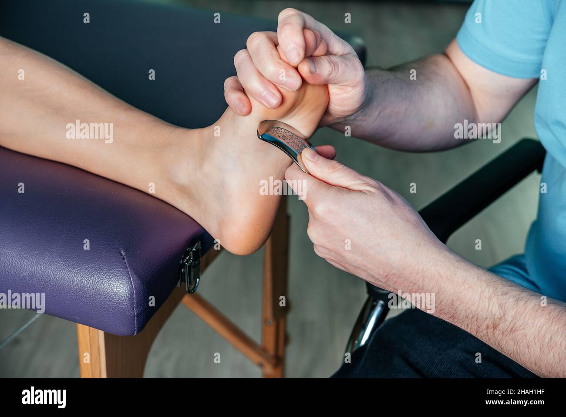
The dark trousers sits 30 inches from the camera.
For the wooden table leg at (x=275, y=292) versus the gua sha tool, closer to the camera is the gua sha tool.
